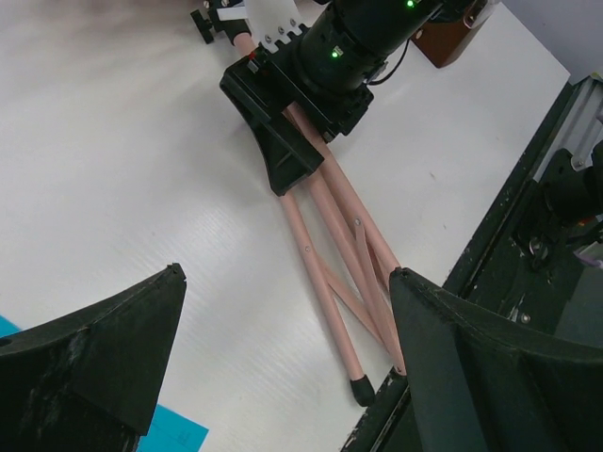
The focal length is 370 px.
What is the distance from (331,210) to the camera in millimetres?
365

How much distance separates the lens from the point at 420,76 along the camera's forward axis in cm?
50.7

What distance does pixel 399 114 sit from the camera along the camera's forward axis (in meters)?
0.473

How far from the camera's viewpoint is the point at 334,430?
0.338 m

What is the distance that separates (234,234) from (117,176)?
0.389ft

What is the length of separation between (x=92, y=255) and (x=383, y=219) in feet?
0.962

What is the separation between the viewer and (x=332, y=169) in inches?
14.26

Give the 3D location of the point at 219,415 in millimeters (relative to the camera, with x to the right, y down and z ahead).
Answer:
(-72, 157, 310)

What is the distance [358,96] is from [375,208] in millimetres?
142

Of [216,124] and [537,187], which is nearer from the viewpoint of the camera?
[216,124]

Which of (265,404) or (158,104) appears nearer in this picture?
(265,404)

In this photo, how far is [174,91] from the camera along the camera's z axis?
0.378 meters

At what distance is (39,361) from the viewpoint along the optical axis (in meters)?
0.067

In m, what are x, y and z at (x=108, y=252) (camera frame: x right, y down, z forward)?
(-0.168, 0.019, 0.316)

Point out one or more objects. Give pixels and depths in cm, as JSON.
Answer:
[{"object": "legs", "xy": [350, 252], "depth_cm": 36.3}]

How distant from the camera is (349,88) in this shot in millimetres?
286

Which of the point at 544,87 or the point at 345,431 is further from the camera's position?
the point at 544,87

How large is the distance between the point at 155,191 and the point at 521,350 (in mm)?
334
